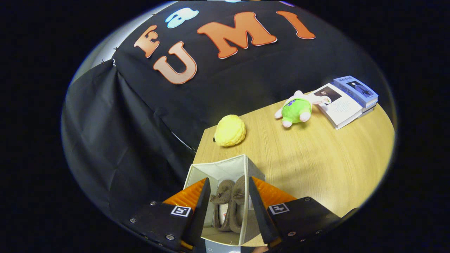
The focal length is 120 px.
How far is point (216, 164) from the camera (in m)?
0.290
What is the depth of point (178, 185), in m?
0.762
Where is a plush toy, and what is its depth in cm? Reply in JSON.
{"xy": [296, 110], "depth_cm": 36.9}
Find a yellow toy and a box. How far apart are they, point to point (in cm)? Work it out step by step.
Yellow toy: at (230, 130), depth ~ 49.0 cm
Box: at (229, 169), depth ~ 30.2 cm
Gap in the image plane ~ 12.3 cm
Depth gap = 49.0 - 30.2 = 18.8 cm
Distance = sqrt(gap in the image plane**2 + depth gap**2) = sqrt(12.3**2 + 18.8**2) = 22.5 cm
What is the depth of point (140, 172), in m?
0.554
